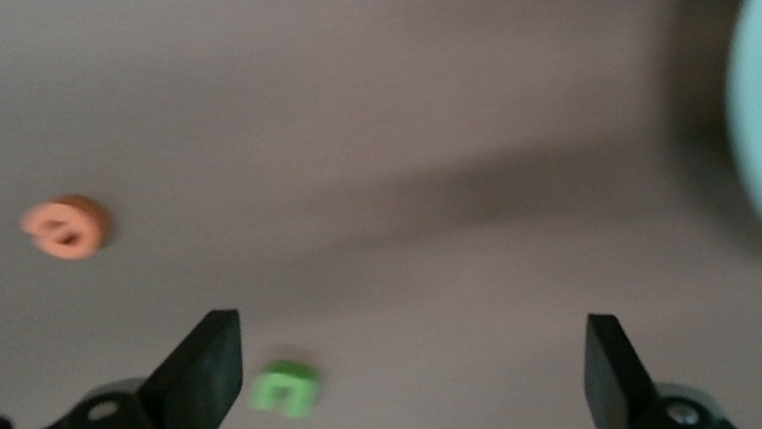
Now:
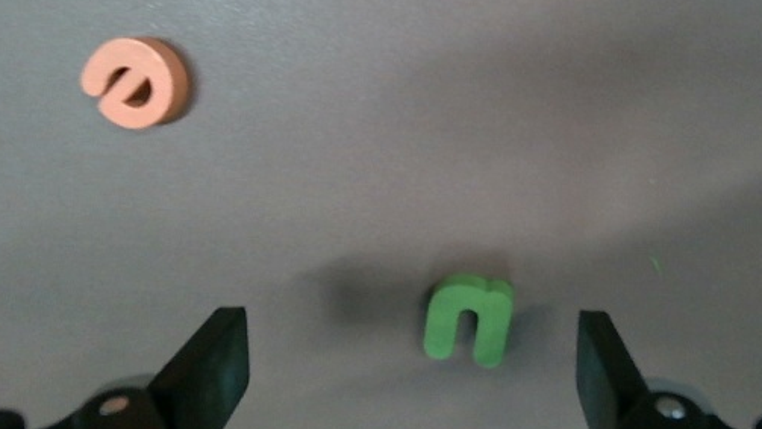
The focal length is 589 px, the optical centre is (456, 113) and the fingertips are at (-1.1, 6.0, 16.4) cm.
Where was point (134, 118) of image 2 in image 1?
[69, 253]
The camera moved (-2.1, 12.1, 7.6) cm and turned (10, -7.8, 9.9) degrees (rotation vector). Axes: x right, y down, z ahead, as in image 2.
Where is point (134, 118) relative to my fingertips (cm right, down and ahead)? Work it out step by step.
Same point in image 1: (69, 253)
Lens distortion: small
With the camera's turn undone = (69, 253) rotated by (-10, 7.8, -9.9) degrees = (191, 411)
Disparity in y = 411 - 118 = 293 px
Pixels from centre = 411 - 113 = 298 px
Depth = (focal length * move down - pixels from centre * move ahead) / disparity = (589 * 12.1 - 298 * 7.6) / 293 = (7126.9 - 2264.8) / 293 = 4862.1 / 293 = 16.6 cm
Right of the camera = (x - centre x) * depth / focal length = (134 - 456) * 16.6 / 589 = -9.1 cm
Down from the camera = (y - centre y) * depth / focal length = (118 - 113) * 16.6 / 589 = 0.1 cm
Offset = (right, down, depth) - fingertips = (-9.1, 0.1, 16.6) - (-1.1, 6.0, 16.4) = (-8.0, -5.9, 0.2) cm
Would the fingertips close on that exact spot? no
